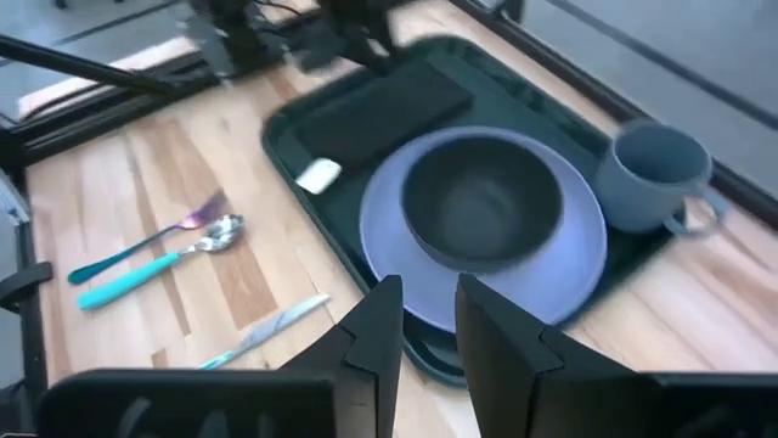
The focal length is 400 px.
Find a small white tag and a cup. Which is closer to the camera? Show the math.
Small white tag: pixel (320, 174), depth ≈ 48.6 cm
Cup: pixel (654, 170), depth ≈ 41.0 cm
Compare the depths: 41.0 < 48.6
Closer to the camera: cup
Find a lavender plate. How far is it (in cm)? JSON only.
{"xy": [547, 284], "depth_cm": 39.1}
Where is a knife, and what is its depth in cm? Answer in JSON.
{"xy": [269, 327], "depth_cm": 40.6}
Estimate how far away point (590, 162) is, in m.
0.48
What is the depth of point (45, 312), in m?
0.44
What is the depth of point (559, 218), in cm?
34.7
